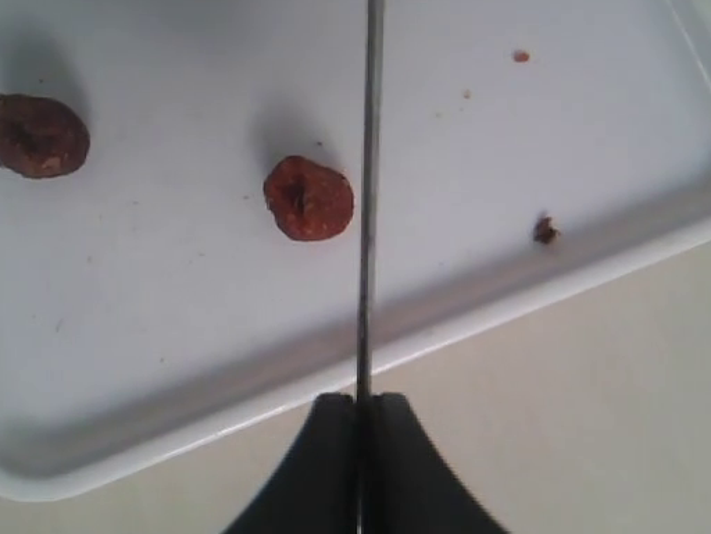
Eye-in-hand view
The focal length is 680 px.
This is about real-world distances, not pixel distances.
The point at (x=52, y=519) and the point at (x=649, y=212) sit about 0.198 m from each other.
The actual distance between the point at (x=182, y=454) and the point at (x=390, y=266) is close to 0.082 m.
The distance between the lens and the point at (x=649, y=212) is 0.210 m.
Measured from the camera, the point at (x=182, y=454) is 0.202 m away.
